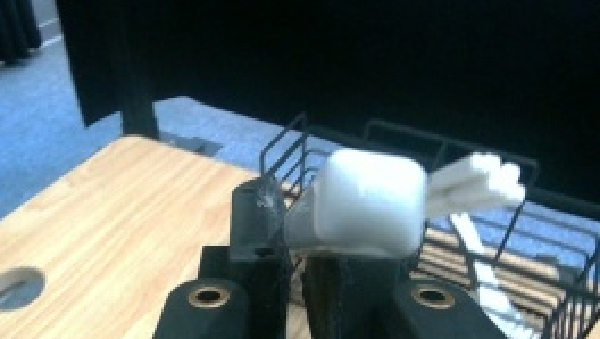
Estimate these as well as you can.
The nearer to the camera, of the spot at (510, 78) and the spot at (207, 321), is the spot at (207, 321).
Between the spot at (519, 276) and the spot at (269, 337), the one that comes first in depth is the spot at (269, 337).
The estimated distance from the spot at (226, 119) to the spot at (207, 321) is 1840 millimetres.
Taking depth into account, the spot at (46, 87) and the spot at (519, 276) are 2077 millimetres apart.
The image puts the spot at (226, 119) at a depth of 1874 millimetres.
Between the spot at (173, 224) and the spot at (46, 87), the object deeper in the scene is the spot at (46, 87).
